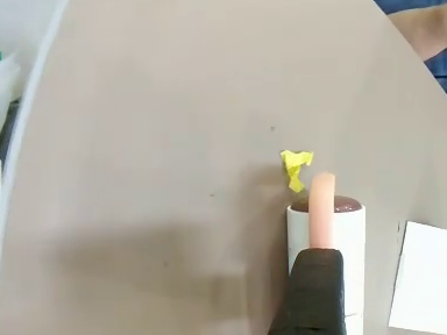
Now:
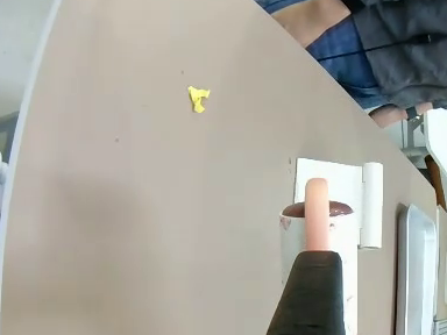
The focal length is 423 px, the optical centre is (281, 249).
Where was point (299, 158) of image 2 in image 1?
[409, 222]
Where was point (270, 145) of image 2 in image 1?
[383, 220]
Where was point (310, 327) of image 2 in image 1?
on the gripper
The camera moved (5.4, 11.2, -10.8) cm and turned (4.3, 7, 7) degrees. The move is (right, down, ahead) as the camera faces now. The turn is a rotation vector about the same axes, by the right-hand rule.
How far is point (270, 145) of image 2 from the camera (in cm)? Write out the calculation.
In image 1: (383, 220)
Lens distortion: small
With the camera's turn undone = (383, 220) rotated by (-4.3, -7, -7) degrees = (327, 243)
Shift in y = 243 - 145 = 98 px
Pixels from centre = 243 - 249 = -6 px
Depth = (focal length * move down - pixels from centre * move ahead) / shift = (423 * 11.2 - (-6) * (-10.8)) / 98 = (4737.6 - 64.8) / 98 = 4672.8 / 98 = 47.7 cm
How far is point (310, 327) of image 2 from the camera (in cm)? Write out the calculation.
In image 1: it moves with the camera, so can't triangulate
Depth ~ 10.8 cm
